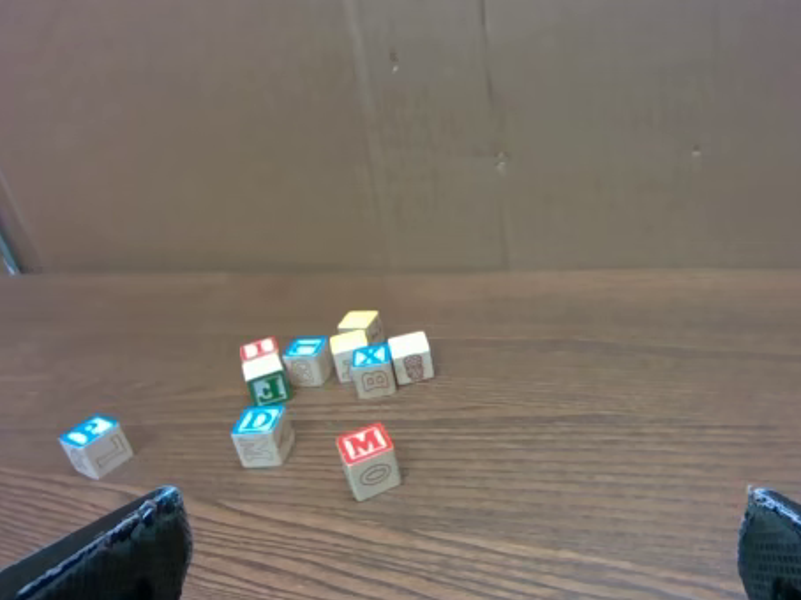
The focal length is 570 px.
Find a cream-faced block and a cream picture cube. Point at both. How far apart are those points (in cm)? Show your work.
Cream-faced block: pixel (362, 320), depth ~ 51.1 cm
Cream picture cube: pixel (96, 443), depth ~ 40.1 cm
Gap in the image plane ~ 19.1 cm
Depth gap = 51.1 - 40.1 = 11.0 cm
Straight-line distance = sqrt(gap in the image plane**2 + depth gap**2) = sqrt(19.1**2 + 11.0**2) = 22.0 cm
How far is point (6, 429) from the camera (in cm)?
48.4
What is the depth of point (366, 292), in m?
0.65
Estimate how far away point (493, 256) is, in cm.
65.0
